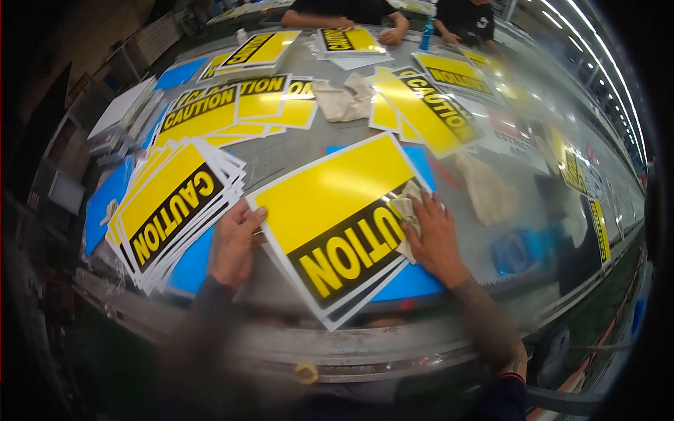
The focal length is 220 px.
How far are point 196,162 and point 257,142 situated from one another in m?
0.18

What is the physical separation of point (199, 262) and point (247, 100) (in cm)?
49.5

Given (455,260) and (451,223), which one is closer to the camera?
(455,260)

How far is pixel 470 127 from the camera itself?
53.9 cm

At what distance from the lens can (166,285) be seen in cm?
36.7

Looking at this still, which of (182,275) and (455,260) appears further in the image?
(182,275)

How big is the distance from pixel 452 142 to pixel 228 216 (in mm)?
573

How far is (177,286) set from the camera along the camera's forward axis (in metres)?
0.37

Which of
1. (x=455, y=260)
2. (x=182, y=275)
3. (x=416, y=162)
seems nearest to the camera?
(x=455, y=260)

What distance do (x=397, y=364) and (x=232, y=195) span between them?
1.576 ft

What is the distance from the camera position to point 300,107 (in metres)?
0.56

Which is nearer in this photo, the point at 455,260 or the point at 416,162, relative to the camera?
the point at 455,260

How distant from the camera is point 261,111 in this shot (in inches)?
21.62

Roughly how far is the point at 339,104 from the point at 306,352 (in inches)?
23.51

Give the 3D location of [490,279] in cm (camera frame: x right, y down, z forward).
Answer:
(35.6, 15.0, 36.7)

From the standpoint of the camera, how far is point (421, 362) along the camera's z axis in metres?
0.29

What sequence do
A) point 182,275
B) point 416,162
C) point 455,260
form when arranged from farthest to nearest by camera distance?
point 416,162, point 182,275, point 455,260

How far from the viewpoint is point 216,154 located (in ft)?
1.62

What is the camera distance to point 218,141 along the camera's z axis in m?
0.51

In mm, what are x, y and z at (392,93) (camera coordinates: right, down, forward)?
(191, -367, 574)

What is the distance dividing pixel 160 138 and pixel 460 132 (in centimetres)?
97.2

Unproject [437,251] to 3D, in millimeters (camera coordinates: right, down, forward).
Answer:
(189, 68, 344)

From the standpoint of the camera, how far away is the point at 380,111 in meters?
0.54
